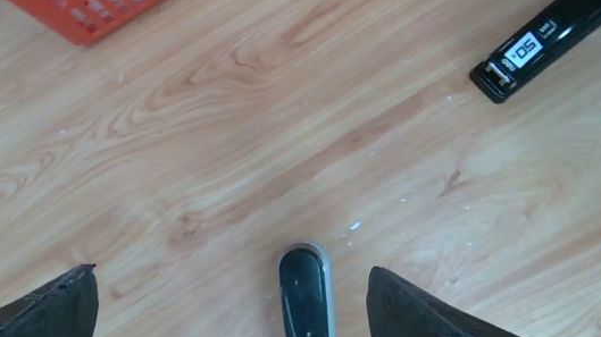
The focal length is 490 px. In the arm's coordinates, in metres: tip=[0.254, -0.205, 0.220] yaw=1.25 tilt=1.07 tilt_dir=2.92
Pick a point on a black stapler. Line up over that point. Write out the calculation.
Black stapler: pixel (579, 16)
Going straight down, the gripper lands at: (275, 289)
Offset right in the image ≈ 0.191 m
Offset up in the image ≈ 0.172 m
Image right, in the arm's axes = (cos(yaw), sin(yaw)) = (cos(1.25), sin(1.25)) = (0.315, 0.949)
Image up, in the arm's axes = (-sin(yaw), cos(yaw)) = (-0.949, 0.315)
Move = offset right × image right + offset up × image up = 0.191 × (0.315, 0.949) + 0.172 × (-0.949, 0.315) = (-0.103, 0.235) m
New position = tip + move = (0.254, -0.205) + (-0.103, 0.235) = (0.151, 0.030) m
Distance to move = √((-0.103)² + 0.235²) = 0.257 m
Lined up before moving (within 0.02 m)? 0.257 ≥ 0.02, so no
